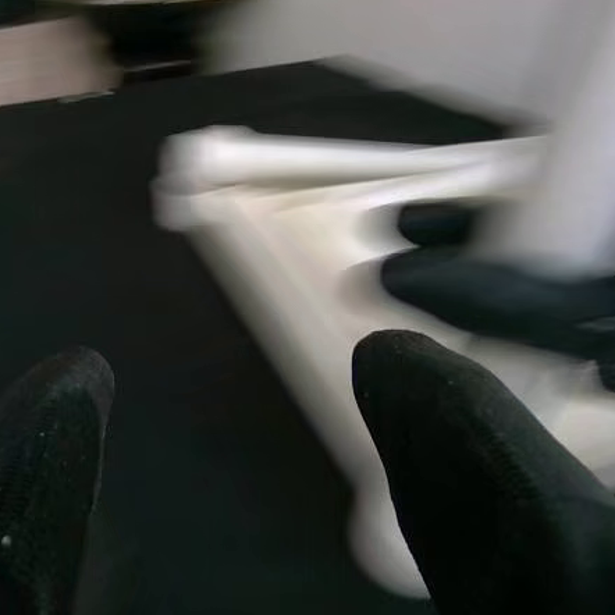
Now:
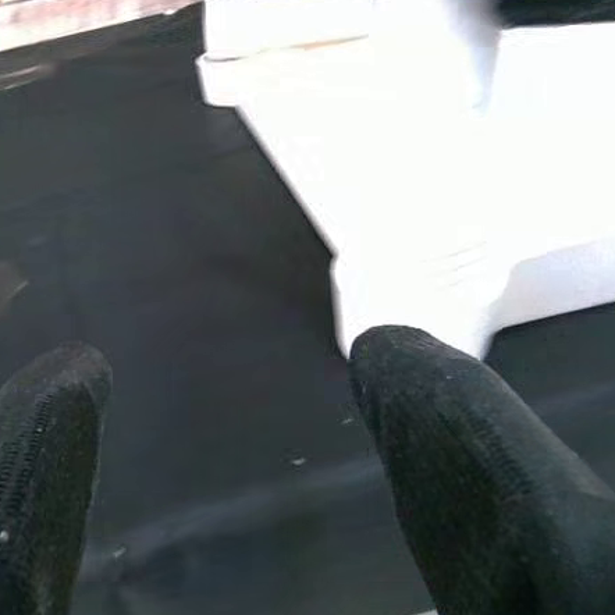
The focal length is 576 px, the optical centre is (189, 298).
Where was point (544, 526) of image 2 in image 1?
on the gripper
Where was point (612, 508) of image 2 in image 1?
on the gripper
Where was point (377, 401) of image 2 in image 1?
on the gripper
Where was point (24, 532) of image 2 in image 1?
on the gripper
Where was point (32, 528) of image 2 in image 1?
on the gripper
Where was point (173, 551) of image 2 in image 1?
out of view
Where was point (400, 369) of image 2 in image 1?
on the gripper
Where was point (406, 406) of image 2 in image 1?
on the gripper
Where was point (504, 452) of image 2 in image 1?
on the gripper
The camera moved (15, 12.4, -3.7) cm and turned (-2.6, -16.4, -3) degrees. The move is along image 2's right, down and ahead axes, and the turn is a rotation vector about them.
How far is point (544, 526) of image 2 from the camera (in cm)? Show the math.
Same point in image 1: it moves with the camera, so can't triangulate
Depth ≈ 5.7 cm
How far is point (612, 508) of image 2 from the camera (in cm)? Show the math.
Same point in image 1: it moves with the camera, so can't triangulate
Depth ≈ 5.7 cm
